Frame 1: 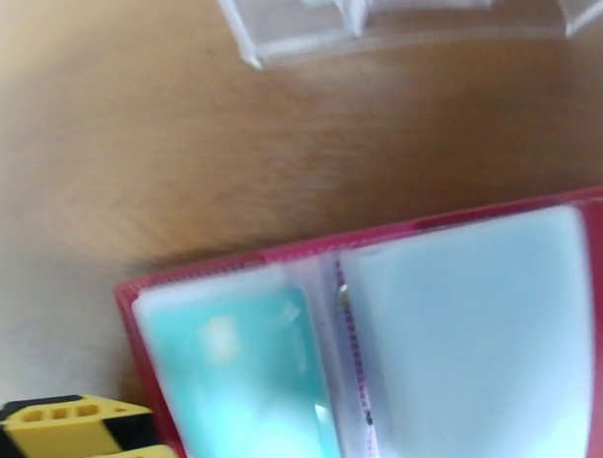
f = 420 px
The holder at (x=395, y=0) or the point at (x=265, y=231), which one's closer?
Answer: the holder at (x=395, y=0)
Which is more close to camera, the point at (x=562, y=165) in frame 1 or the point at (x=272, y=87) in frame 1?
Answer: the point at (x=562, y=165) in frame 1
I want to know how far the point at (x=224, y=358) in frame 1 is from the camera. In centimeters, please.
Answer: 12.1 centimeters
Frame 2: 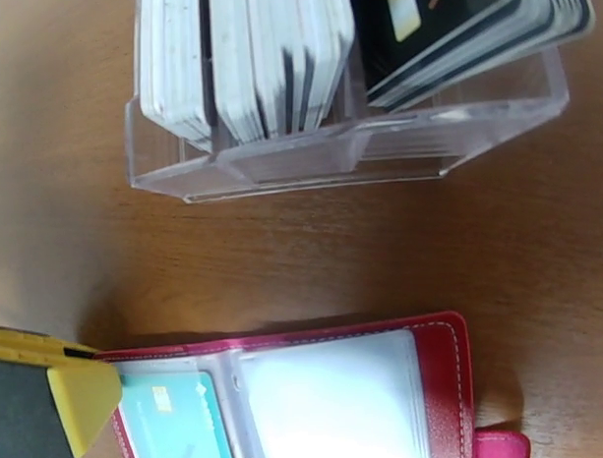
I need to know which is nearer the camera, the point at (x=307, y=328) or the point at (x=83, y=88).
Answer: the point at (x=307, y=328)
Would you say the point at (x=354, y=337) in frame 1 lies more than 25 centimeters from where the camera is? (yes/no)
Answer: no
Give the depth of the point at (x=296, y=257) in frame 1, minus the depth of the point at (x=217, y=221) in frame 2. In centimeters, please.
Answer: -3.4 centimeters
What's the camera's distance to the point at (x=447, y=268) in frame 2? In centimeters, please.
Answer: 11.8 centimeters
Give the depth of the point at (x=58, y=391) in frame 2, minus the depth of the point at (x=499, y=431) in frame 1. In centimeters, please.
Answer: 2.1 centimeters
